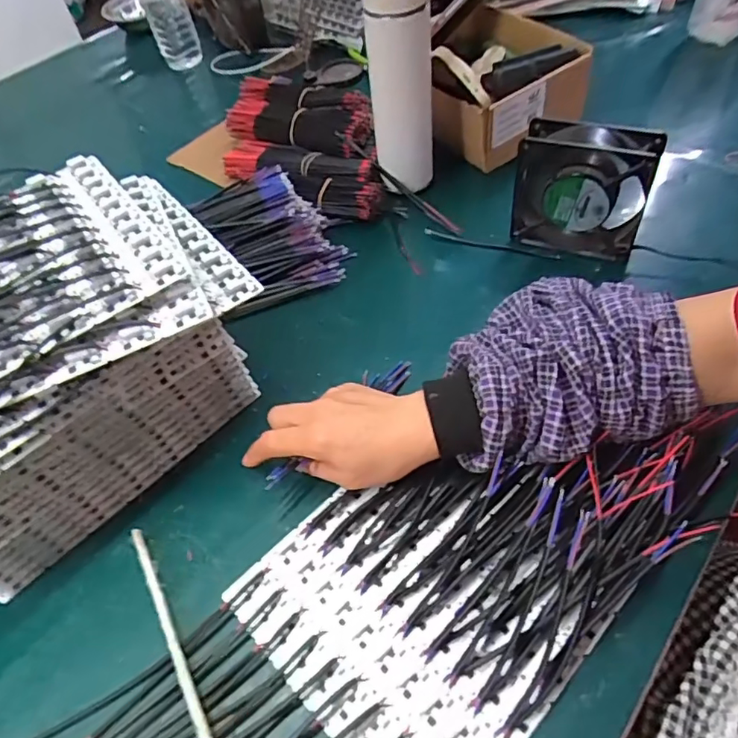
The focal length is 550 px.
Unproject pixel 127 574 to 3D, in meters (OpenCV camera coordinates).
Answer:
(-0.176, 0.150, 0.404)

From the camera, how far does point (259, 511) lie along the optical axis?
0.43 metres

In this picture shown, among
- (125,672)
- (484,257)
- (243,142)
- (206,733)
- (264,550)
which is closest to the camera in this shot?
(206,733)

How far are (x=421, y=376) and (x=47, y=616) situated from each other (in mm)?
340

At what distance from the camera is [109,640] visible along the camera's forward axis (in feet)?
1.23

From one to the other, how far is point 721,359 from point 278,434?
0.31 m

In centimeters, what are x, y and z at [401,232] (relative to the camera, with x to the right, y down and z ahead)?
(3.6, -15.1, 61.5)

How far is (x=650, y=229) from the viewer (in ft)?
1.89

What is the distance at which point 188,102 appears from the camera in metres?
0.94

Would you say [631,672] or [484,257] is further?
[484,257]

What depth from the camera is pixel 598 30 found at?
2.863ft

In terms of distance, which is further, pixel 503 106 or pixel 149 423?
pixel 503 106

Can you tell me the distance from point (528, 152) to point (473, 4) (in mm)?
331

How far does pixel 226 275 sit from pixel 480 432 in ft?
0.71

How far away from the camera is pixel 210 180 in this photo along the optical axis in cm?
71.6

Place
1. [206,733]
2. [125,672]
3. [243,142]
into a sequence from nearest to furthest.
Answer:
1. [206,733]
2. [125,672]
3. [243,142]

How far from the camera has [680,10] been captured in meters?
0.88

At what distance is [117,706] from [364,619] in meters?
0.16

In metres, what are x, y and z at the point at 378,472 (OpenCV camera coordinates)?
(0.007, 0.075, 0.398)

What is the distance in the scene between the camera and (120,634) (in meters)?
0.38

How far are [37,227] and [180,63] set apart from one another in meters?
0.65

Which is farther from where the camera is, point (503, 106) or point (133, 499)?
point (503, 106)

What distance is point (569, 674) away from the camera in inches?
13.19
